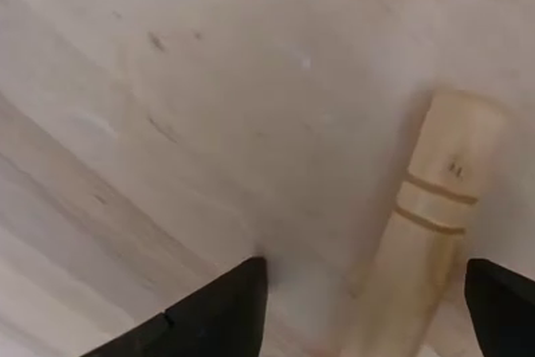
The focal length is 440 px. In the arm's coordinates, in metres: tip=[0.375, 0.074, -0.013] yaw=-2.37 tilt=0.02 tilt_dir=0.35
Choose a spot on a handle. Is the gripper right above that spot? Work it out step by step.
Handle: pixel (414, 263)
Where the gripper would land: (370, 282)
Gap right in the picture ~ 0.008 m
Gap up in the picture ~ 0.011 m
Picture right, in the arm's axes = (cos(yaw), sin(yaw)) = (cos(-2.37), sin(-2.37)) = (-0.717, -0.697)
Picture up, in the arm's axes = (-sin(yaw), cos(yaw)) = (0.697, -0.717)
Move = gap right * picture right + gap up * picture up = 0.008 * (-0.717, -0.697) + 0.011 * (0.697, -0.717) = (0.002, -0.013) m
Target = tip + move = (0.375, 0.074) + (0.002, -0.013) = (0.377, 0.061) m
Length of the move = sqrt(0.002**2 + (-0.013)**2) = 0.013 m
Lined up (within 0.02 m)? 0.013 < 0.02, so yes
